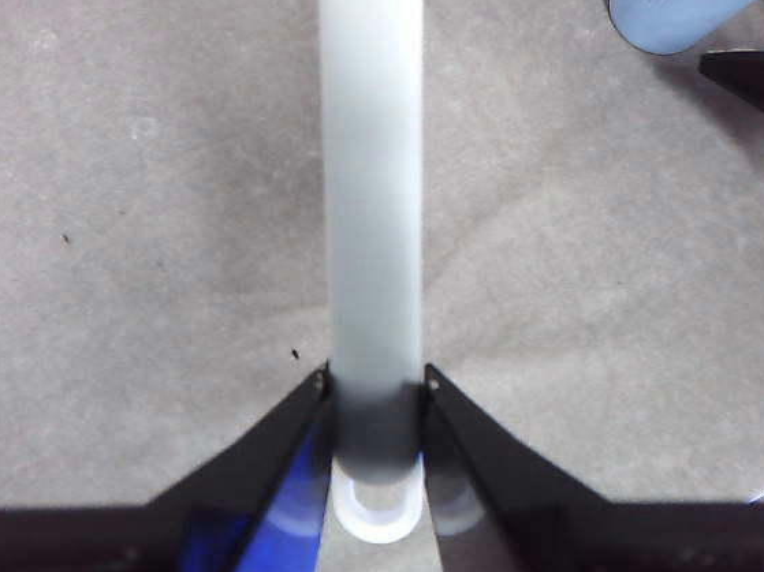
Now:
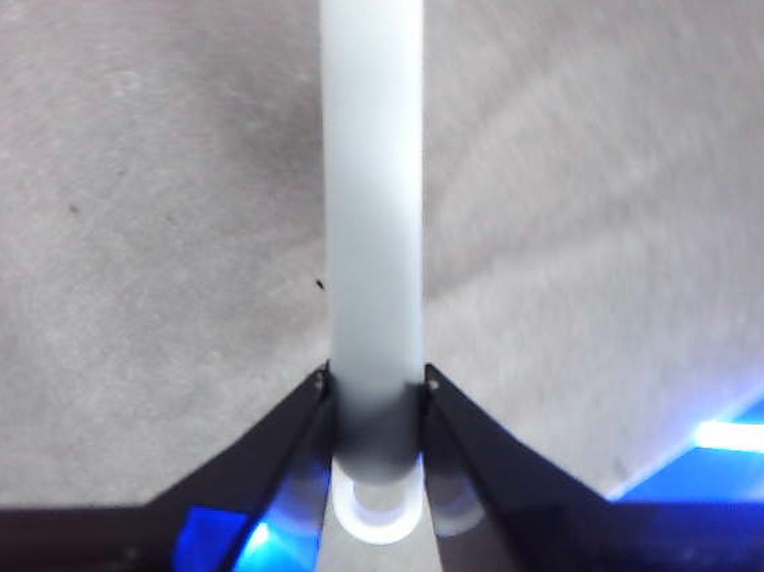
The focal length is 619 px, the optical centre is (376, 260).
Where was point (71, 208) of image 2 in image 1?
[65, 237]
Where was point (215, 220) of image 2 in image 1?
[204, 273]
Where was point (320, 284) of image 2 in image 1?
[295, 354]
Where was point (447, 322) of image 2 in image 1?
hidden
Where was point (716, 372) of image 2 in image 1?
hidden
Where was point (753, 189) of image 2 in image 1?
[710, 332]
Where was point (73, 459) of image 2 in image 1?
[12, 491]
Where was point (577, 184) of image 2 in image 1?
[552, 299]
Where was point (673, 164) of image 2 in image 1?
[641, 296]
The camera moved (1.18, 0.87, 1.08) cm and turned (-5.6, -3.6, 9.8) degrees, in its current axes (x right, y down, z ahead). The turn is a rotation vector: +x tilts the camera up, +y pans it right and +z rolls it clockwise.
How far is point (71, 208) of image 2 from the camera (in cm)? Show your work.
In image 1: (65, 237)
Lens distortion: small
Without the rotation = (65, 237) rotated by (5.6, 3.6, -9.8) degrees = (106, 227)
Parallax in x = 106 - 71 = 35 px
Pixels from centre = 106 - 376 = -270 px
Depth = (focal length * move right - pixels from centre * move ahead) / parallax = (619 * 1.18 - (-270) * 1.08) / 35 = (730.42 - (-291.6)) / 35 = 1022.02 / 35 = 29.2 cm
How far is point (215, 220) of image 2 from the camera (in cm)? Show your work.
In image 1: (204, 273)
Lens distortion: small
Without the rotation = (204, 273) rotated by (5.6, 3.6, -9.8) degrees = (245, 238)
Parallax in x = 245 - 215 = 30 px
Pixels from centre = 245 - 376 = -131 px
Depth = (focal length * move right - pixels from centre * move ahead) / parallax = (619 * 1.18 - (-131) * 1.08) / 30 = (730.42 - (-141.48)) / 30 = 871.9 / 30 = 29.1 cm
